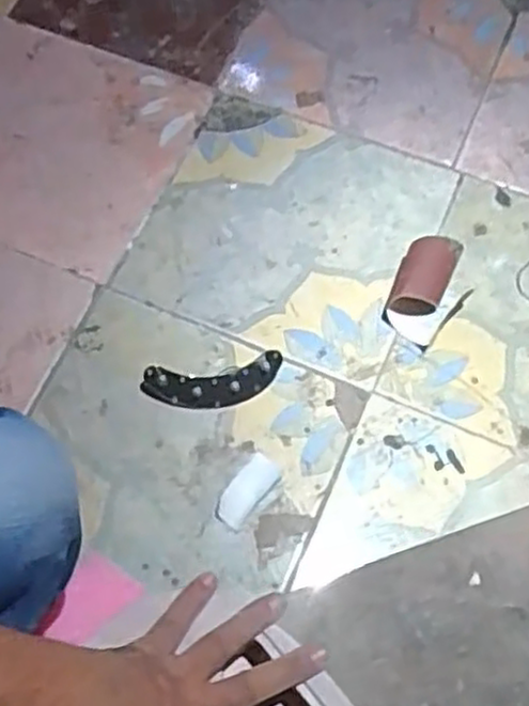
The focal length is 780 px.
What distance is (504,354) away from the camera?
3.567 ft

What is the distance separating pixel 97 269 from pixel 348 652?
28.77 inches

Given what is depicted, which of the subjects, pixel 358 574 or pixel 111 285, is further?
pixel 111 285

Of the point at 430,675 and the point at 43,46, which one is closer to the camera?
the point at 430,675

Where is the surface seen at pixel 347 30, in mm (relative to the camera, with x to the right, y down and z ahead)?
(134, -524, 1310)

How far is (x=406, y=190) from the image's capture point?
119.8cm

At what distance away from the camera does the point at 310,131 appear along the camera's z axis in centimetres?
123.2

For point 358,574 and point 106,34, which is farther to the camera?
point 106,34

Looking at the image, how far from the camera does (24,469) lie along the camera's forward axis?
0.425 m

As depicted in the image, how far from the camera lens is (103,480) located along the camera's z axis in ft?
3.242

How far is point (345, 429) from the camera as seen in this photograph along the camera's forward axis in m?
1.036

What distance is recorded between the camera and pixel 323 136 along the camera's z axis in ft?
4.035

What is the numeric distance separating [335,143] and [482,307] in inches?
13.44

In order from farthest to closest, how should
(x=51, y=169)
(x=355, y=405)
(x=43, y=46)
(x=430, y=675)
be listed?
(x=43, y=46), (x=51, y=169), (x=355, y=405), (x=430, y=675)

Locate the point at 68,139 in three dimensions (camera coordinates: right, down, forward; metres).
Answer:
(-0.306, -0.333, 1.221)

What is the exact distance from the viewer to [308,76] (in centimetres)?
126.8

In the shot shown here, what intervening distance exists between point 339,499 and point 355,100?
2.102 feet

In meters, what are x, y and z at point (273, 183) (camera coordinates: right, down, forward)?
(0.012, -0.255, 1.196)

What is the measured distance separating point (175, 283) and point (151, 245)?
7.6cm

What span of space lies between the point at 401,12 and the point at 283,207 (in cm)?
42.3

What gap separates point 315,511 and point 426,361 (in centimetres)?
25.8

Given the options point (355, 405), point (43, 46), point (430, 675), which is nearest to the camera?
point (430, 675)

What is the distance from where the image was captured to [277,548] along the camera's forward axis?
3.178 ft
